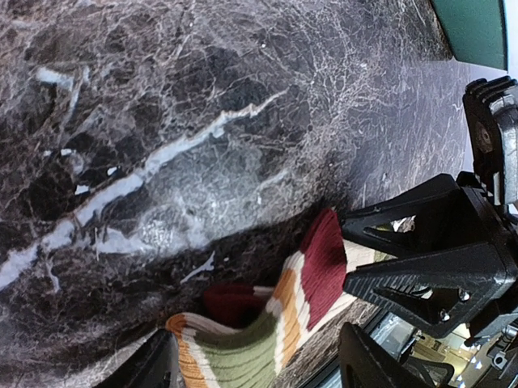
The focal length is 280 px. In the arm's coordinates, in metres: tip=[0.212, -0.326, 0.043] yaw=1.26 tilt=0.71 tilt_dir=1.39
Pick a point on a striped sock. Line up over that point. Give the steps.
Striped sock: at (222, 356)
Spot straight below the gripper: (219, 306)
Gap right in the image ~ -0.010 m
Gap up in the image ~ -0.013 m
Image right, in the arm's axes = (cos(yaw), sin(yaw)) = (cos(1.26), sin(1.26)) = (0.306, 0.952)
Image up, in the arm's axes = (-sin(yaw), cos(yaw)) = (-0.952, 0.306)
Move = gap right * image right + gap up * image up = -0.010 * (0.306, 0.952) + (-0.013) * (-0.952, 0.306) = (0.009, -0.013) m
New position = tip + move = (0.212, -0.326) + (0.009, -0.013) = (0.221, -0.339) m
Distance to move = sqrt(0.009**2 + (-0.013)**2) = 0.016 m
Lined up to begin with (within 0.02 m)? 0.016 < 0.02, so yes
